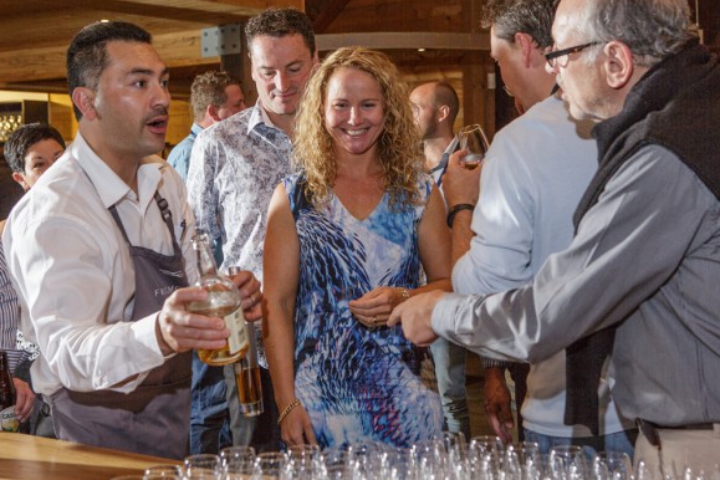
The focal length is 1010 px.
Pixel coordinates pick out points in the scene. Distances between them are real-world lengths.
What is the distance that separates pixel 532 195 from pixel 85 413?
4.09ft

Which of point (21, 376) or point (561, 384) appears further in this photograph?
point (21, 376)

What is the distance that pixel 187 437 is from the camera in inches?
107

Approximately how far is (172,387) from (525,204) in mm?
1052

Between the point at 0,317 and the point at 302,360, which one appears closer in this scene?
the point at 302,360

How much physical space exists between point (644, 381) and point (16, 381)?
2226 millimetres

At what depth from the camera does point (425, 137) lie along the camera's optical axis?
5.80 meters

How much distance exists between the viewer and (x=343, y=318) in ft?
9.21

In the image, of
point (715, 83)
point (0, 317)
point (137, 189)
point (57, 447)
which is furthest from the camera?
point (0, 317)

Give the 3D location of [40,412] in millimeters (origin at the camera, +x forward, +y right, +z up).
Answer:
(3740, -1182, -637)

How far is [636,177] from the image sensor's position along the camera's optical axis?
1730 mm

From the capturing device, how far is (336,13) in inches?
376

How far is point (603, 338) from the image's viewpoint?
198cm

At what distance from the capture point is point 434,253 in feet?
9.70

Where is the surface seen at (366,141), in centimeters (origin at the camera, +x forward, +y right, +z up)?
(298, 2, 29)

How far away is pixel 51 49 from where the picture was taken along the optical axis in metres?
7.57

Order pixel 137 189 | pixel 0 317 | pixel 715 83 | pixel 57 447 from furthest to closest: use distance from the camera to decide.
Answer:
pixel 0 317
pixel 137 189
pixel 57 447
pixel 715 83

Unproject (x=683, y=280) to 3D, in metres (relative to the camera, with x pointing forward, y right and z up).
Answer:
(1.80, 0.58, -0.07)

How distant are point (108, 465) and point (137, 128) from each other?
98 centimetres

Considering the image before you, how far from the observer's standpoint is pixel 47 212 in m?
2.49

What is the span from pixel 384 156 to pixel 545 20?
66 centimetres

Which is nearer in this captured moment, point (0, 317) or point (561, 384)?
point (561, 384)

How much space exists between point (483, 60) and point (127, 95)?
6.58m
